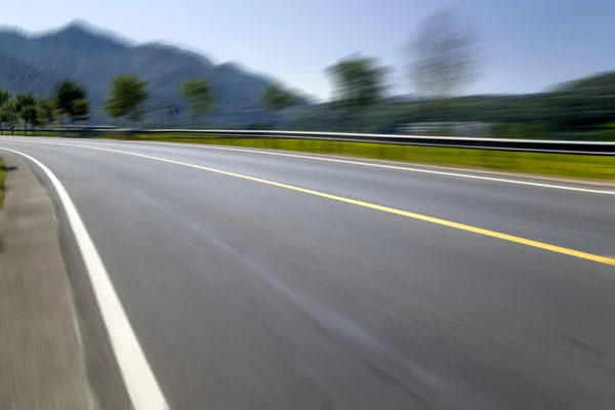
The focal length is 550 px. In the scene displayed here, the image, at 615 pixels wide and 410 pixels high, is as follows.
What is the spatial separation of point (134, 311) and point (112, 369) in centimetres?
97

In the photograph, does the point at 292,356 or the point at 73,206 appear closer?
the point at 292,356

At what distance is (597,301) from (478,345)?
1.21m

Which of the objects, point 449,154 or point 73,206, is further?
point 449,154

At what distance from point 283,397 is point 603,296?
2566 mm

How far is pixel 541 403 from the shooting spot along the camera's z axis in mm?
2607

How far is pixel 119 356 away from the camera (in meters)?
3.32

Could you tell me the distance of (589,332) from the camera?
11.1 feet

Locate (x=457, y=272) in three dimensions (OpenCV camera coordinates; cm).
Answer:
(127, 57, 469)

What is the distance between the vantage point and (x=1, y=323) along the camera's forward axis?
13.1ft

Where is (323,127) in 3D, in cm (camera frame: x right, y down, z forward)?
(75, -364, 2602)

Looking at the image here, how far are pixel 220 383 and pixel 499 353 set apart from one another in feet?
5.15

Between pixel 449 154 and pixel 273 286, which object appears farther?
pixel 449 154

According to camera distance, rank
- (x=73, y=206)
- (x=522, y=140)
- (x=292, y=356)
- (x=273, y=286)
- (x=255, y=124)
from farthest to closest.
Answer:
(x=255, y=124) > (x=522, y=140) > (x=73, y=206) > (x=273, y=286) > (x=292, y=356)

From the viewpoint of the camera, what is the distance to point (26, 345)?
3.55 m

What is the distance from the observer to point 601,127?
13.2 meters

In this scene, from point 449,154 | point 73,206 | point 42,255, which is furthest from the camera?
point 449,154

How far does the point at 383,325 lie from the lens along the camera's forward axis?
3.61 metres

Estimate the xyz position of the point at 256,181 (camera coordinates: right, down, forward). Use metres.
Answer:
(-1.02, -0.47, 11.16)

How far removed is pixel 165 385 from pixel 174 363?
0.88 ft

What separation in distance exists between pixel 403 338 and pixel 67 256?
3935 mm

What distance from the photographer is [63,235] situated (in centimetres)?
684

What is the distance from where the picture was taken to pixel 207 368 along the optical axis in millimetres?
3100
